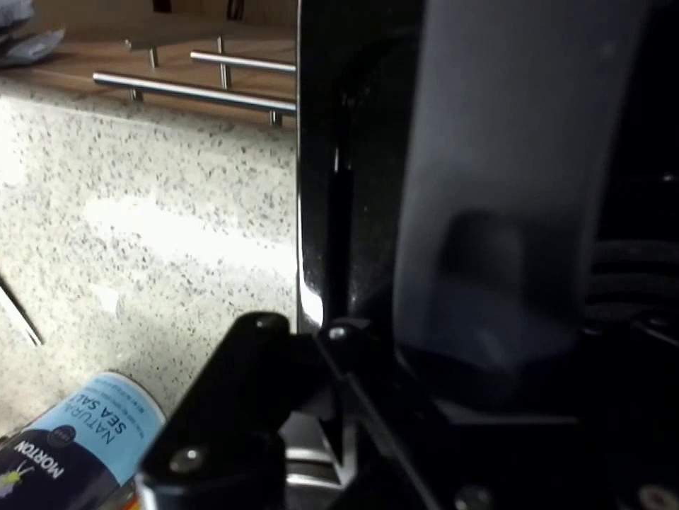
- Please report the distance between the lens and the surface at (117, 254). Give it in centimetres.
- The camera sees the surface at (117, 254) at a depth of 36.6 cm.
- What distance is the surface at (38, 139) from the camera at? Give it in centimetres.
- From the viewpoint of this photo, the surface at (38, 139) is 35.0 cm away.
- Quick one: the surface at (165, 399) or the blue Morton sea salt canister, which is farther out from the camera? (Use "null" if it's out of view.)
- Between the blue Morton sea salt canister and the surface at (165, 399), the one lying at greater depth is the blue Morton sea salt canister.
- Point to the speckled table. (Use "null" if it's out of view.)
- (127, 170)
